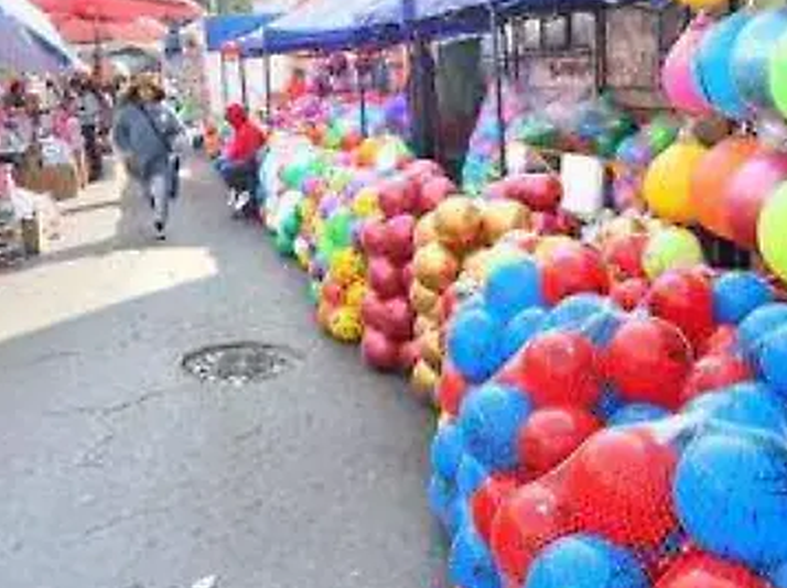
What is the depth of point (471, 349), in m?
3.727
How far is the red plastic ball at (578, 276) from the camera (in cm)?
397.8
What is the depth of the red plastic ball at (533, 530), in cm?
227.0
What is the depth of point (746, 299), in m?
3.438
